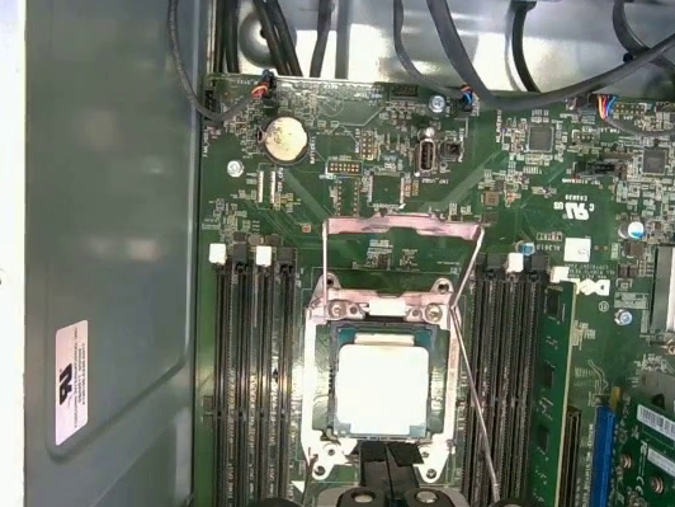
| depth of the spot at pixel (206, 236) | 24.7 cm |
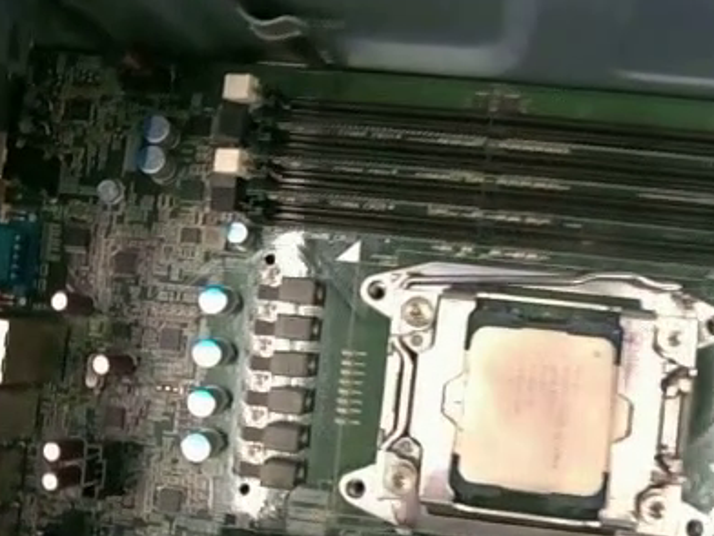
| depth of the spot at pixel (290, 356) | 20.5 cm |
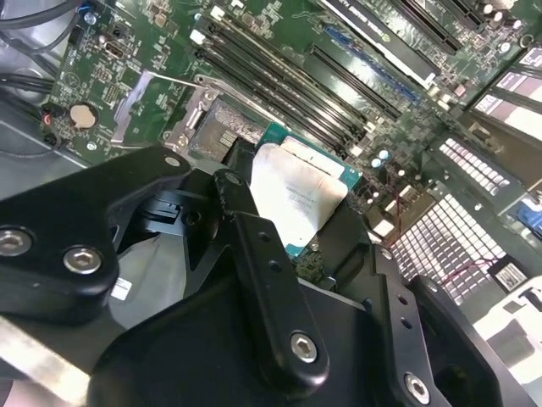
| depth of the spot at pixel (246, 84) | 26.5 cm |
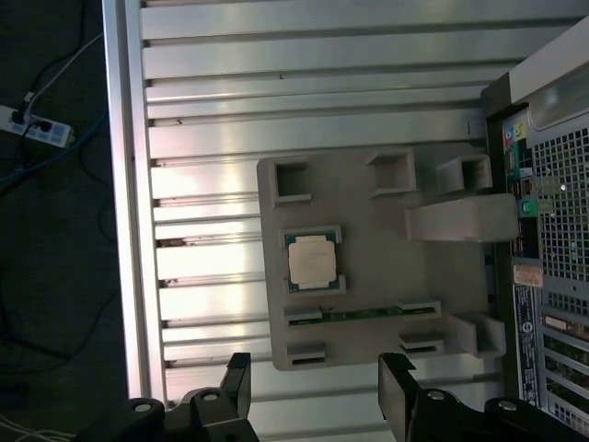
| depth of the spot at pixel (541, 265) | 30.7 cm |
